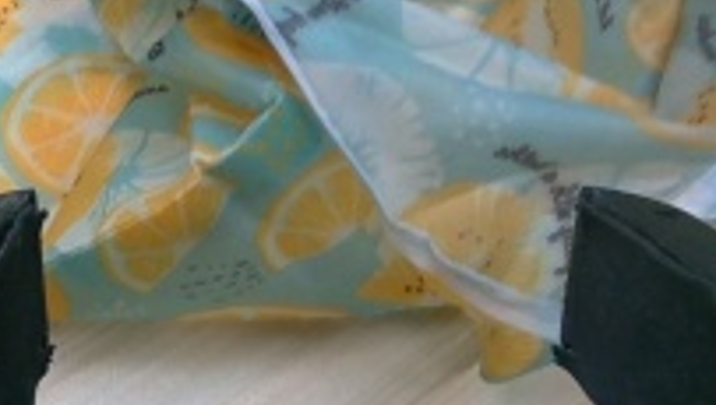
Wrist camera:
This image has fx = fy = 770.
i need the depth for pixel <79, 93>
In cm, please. 21.6 centimetres.
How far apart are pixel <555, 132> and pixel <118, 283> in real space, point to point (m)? 0.097 metres.
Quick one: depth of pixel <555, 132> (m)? 0.163 metres.
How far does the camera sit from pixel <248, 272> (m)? 0.163 metres.
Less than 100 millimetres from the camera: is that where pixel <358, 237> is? No.
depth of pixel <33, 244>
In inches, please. 3.6 inches.
